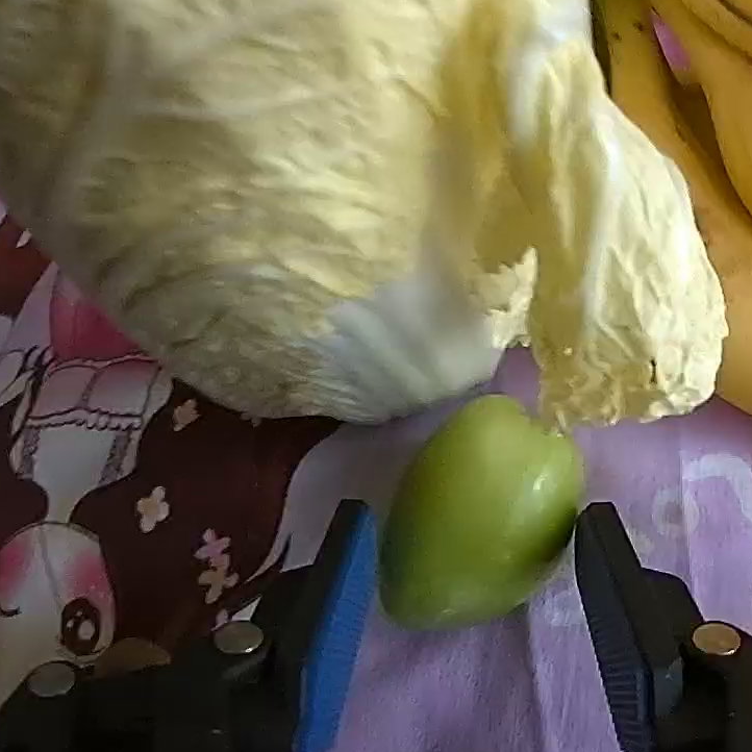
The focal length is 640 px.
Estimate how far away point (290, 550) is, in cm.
15.5
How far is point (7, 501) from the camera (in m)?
0.186
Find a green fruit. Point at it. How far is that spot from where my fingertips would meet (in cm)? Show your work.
Where the fingertips would meet: at (474, 525), depth ~ 12.9 cm
Green fruit: at (477, 528), depth ~ 11.7 cm
Ahead = object depth - fingertip depth = 11.7 - 12.9 = -1.2 cm
Right of the fingertips ~ 0.0 cm
Down from the fingertips ~ -0.3 cm
Total distance = sqrt(ahead**2 + right**2 + down**2) = sqrt((-1.2)**2 + 0.0**2 + (-0.3)**2) = 1.2 cm
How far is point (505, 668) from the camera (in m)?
0.128
